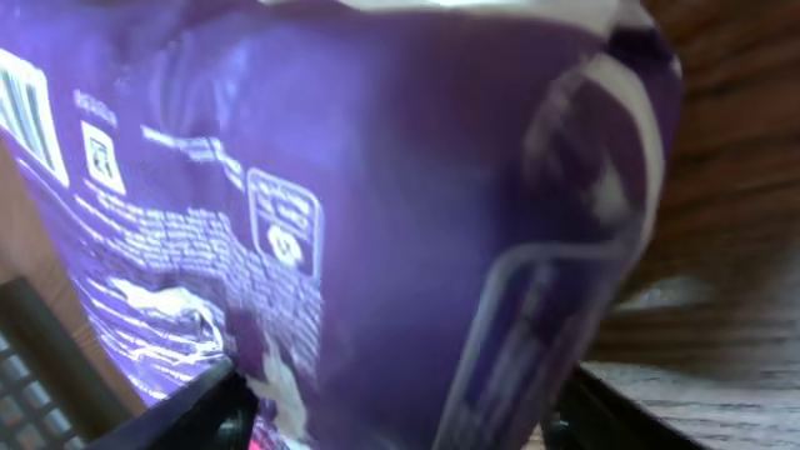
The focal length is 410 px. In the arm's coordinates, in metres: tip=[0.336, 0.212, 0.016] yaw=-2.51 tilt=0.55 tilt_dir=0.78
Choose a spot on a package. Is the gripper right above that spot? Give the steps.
Package: pixel (343, 179)
Where the gripper would land: (444, 309)
Error right in the picture ≈ 0.002 m
Error up in the picture ≈ 0.055 m
Picture right, in the arm's axes = (cos(yaw), sin(yaw)) = (cos(-2.51), sin(-2.51)) = (-0.807, -0.590)
Picture up, in the arm's axes = (-sin(yaw), cos(yaw)) = (0.590, -0.807)
Move = error right · picture right + error up · picture up = 0.002 · (-0.807, -0.590) + 0.055 · (0.590, -0.807) = (0.031, -0.046) m
Target = tip + move = (0.336, 0.212) + (0.031, -0.046) = (0.367, 0.166) m
Distance to move = √(0.031² + (-0.046)²) = 0.055 m
Lined up (within 0.02 m)? 0.055 ≥ 0.02, so no
